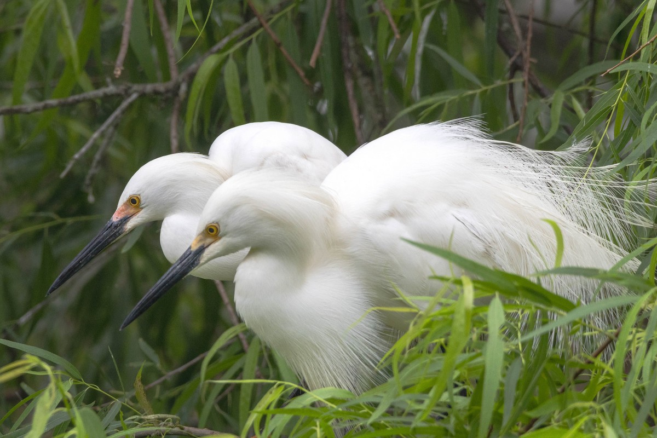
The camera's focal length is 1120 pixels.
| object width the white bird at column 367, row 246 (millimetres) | 176 |
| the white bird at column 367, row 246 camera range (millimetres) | 847 |
